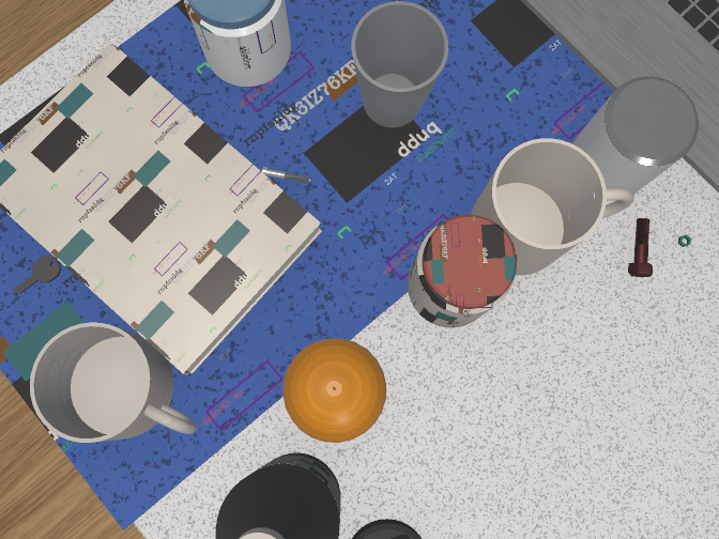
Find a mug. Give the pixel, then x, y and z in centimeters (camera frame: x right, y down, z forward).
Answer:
(103, 385), at (-21.8, 9.9, 68.3)

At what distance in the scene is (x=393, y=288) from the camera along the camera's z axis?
2.318 ft

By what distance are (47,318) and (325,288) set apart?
243 millimetres

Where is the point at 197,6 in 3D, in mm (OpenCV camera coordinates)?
(-125, -202, 618)

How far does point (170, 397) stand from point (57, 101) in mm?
276

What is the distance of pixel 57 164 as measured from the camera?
68.8 cm

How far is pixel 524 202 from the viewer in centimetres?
71.8

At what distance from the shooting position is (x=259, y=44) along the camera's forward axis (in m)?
0.659

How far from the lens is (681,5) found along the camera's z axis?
74.5 centimetres

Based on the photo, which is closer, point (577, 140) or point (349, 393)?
point (349, 393)

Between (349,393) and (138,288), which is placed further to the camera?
(138,288)

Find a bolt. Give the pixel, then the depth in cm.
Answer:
(285,175), 71.6 cm

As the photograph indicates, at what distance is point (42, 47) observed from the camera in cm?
159.3

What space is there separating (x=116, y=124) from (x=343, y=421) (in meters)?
0.324

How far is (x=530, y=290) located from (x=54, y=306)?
418 millimetres

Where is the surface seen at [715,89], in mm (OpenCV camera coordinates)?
(326, -165, 732)

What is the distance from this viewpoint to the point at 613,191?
62.2 cm

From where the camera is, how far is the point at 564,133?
2.411 feet

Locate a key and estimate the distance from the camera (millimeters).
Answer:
(41, 273), 700 millimeters
